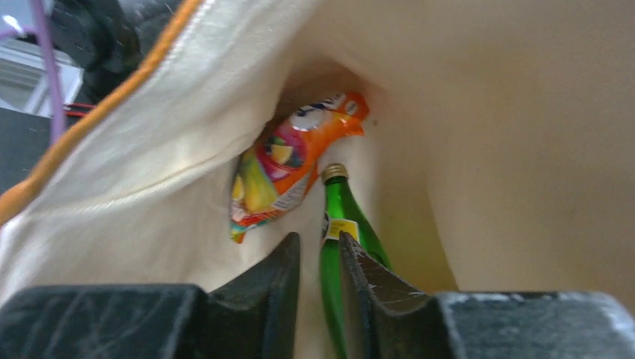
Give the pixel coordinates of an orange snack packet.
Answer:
(281,168)

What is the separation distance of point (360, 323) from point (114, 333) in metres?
0.059

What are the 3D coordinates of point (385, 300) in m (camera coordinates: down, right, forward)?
(0.026, 0.014, 0.072)

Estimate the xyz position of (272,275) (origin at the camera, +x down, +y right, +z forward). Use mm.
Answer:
(26, -14, 91)

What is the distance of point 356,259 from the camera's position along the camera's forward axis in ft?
0.347

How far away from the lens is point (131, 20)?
228 mm

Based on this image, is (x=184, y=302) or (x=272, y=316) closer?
(x=184, y=302)

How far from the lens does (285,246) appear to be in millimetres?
118

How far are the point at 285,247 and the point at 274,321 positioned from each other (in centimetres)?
4.4

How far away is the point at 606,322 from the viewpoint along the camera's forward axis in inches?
1.23

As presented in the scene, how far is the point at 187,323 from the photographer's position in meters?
0.035

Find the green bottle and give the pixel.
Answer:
(341, 217)

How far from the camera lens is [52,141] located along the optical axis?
0.267 meters

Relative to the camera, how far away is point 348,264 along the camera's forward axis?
0.106 metres

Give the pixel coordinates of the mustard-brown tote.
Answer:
(487, 112)

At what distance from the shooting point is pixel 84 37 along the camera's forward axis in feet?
0.739

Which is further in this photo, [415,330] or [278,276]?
[278,276]

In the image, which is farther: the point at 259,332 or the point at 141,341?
the point at 259,332

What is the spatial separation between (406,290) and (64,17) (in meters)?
0.286

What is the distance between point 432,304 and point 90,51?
0.956ft
